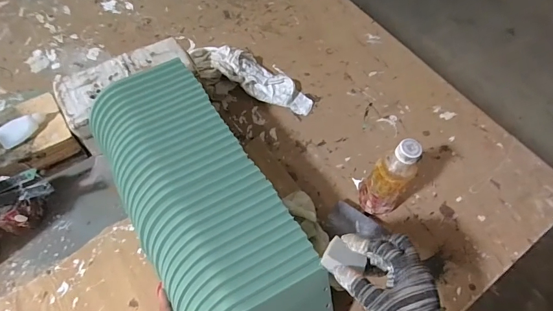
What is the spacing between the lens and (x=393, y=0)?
2434 millimetres

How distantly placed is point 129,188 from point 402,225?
42.6cm

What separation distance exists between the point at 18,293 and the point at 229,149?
36.9 cm

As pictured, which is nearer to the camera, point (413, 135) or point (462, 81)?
point (413, 135)

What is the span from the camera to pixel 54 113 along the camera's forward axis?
593 millimetres

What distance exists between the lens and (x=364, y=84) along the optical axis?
2.469 ft

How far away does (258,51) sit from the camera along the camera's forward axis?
0.792m

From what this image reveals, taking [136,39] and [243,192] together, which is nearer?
[243,192]

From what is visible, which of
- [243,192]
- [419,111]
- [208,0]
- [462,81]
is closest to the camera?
[243,192]

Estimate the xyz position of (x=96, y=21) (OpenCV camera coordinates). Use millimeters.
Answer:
(-400, -299, 804)

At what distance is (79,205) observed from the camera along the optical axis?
0.595 meters

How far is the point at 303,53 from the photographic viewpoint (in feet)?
2.609

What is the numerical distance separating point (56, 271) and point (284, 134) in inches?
16.79

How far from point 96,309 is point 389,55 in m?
0.726

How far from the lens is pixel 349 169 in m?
0.645

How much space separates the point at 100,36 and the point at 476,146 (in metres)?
0.802

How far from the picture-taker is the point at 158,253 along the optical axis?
17.64 inches

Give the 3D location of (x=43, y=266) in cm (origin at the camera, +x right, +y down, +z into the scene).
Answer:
(-35.0, 16.7, 54.4)

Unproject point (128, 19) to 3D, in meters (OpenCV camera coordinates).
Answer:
(-0.334, -0.306, 0.815)

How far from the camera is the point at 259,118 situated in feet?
2.308

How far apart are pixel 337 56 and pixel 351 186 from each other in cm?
31.9

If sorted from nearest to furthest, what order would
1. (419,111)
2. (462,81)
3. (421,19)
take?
(419,111) → (462,81) → (421,19)

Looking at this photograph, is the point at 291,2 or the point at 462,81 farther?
the point at 462,81
